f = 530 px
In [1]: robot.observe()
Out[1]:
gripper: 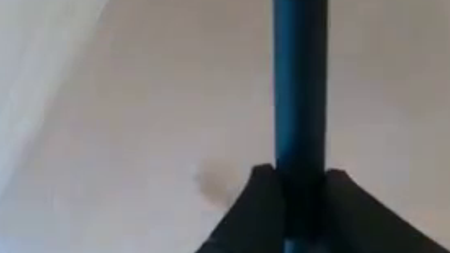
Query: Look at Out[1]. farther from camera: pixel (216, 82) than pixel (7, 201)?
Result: Nope
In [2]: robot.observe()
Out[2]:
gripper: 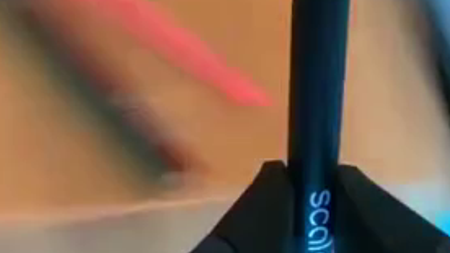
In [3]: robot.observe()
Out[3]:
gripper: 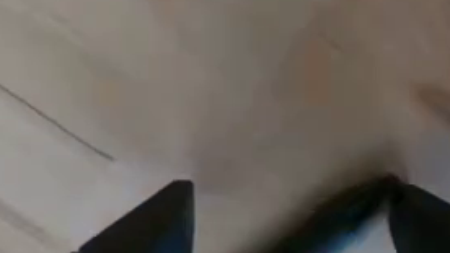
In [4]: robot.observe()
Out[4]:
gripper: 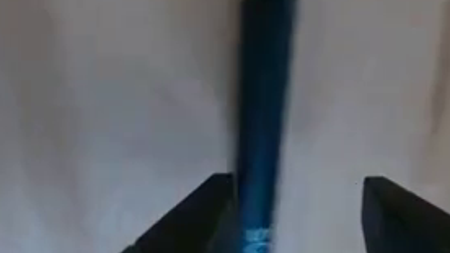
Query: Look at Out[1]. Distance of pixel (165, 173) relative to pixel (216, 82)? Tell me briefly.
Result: About 32 millimetres, straight-line.
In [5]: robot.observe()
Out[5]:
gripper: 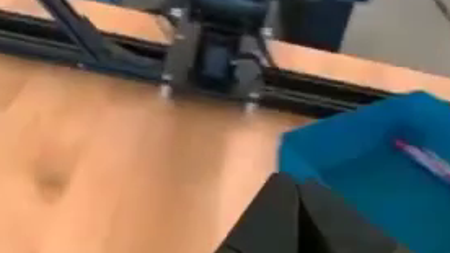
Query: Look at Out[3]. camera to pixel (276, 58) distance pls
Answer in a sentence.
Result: Pixel (276, 58) sits about 98 millimetres away.
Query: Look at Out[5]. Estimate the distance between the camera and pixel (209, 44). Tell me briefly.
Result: About 624 millimetres from the camera.
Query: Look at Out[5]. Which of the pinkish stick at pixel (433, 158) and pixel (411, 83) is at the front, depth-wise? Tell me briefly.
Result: Looks like the pinkish stick at pixel (433, 158).
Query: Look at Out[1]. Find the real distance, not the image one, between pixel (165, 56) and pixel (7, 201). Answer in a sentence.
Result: That's roughly 76 millimetres.
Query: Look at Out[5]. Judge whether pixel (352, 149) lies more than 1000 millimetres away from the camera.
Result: Nope
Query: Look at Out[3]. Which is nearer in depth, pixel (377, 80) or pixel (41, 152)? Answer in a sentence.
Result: The nearer one is pixel (377, 80).
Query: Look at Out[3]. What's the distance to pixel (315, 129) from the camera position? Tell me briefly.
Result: 104 millimetres from the camera.
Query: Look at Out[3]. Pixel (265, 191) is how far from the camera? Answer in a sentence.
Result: Pixel (265, 191) sits about 113 millimetres away.
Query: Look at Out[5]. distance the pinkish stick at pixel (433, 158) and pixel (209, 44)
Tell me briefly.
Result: approx 305 millimetres
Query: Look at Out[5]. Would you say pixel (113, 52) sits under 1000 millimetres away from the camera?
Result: Yep
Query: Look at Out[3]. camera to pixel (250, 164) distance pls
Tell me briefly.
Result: About 110 millimetres from the camera.
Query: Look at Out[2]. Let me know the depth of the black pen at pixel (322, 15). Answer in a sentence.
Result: I'd estimate 89 millimetres.
